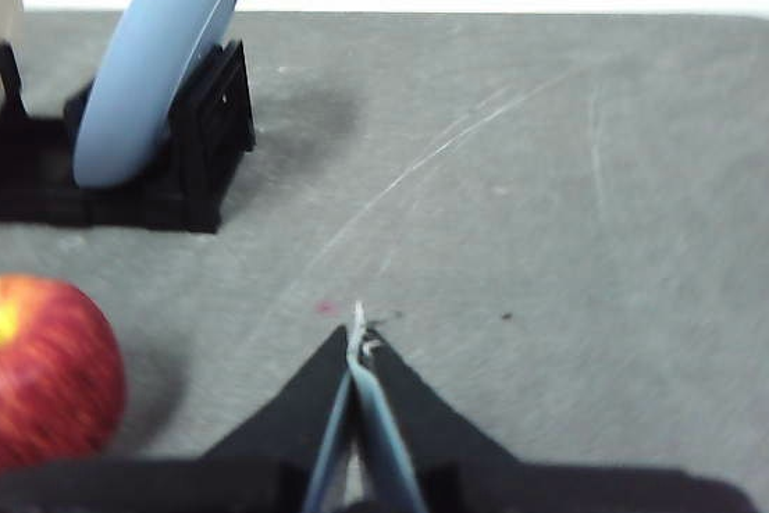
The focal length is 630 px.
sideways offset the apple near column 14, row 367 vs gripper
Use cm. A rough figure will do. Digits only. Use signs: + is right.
-11
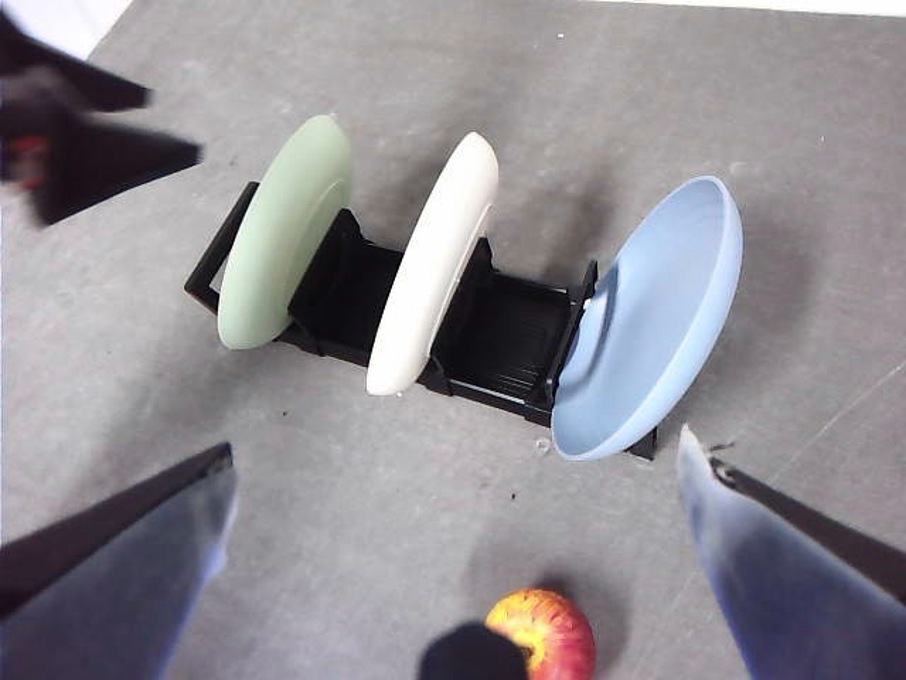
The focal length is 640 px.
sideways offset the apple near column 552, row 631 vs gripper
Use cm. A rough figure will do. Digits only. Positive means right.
5
